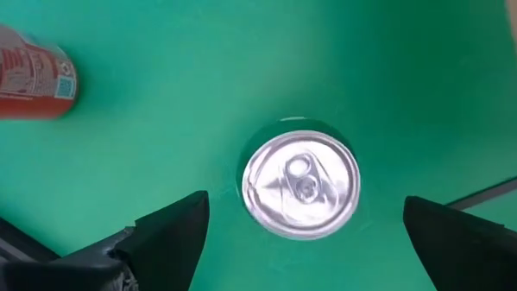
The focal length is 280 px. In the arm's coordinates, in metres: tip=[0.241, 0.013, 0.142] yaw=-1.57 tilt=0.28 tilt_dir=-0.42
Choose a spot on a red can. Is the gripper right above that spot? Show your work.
Red can: pixel (37, 68)
Spot straight below the gripper: (296, 196)
Offset right in the image ≈ -0.161 m
Offset up in the image ≈ 0.073 m
Image right, in the arm's axes = (cos(yaw), sin(yaw)) = (cos(-1.57), sin(-1.57)) = (0.001, -1.000)
Image up, in the arm's axes = (-sin(yaw), cos(yaw)) = (1.000, 0.001)
Move = offset right × image right + offset up × image up = -0.161 × (0.001, -1.000) + 0.073 × (1.000, 0.001) = (0.073, 0.161) m
Goal = tip + move = (0.241, 0.013) + (0.073, 0.161) = (0.314, 0.174) m
Distance to move = √(0.073² + 0.161²) = 0.177 m
Lined up (within 0.02 m)? 0.177 ≥ 0.02, so no
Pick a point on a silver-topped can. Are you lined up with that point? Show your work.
Silver-topped can: pixel (298, 169)
Spot straight below the gripper: (296, 196)
Offset right in the image ≈ 0.001 m
Offset up in the image ≈ 0.012 m
Image right, in the arm's axes = (cos(yaw), sin(yaw)) = (cos(-1.57), sin(-1.57)) = (0.001, -1.000)
Image up, in the arm's axes = (-sin(yaw), cos(yaw)) = (1.000, 0.001)
Move = offset right × image right + offset up × image up = 0.001 × (0.001, -1.000) + 0.012 × (1.000, 0.001) = (0.012, -0.001) m
Goal = tip + move = (0.241, 0.013) + (0.012, -0.001) = (0.253, 0.012) m
Distance to move = √(0.012² + (-0.001)²) = 0.012 m
Lined up (within 0.02 m)? 0.012 < 0.02, so yes
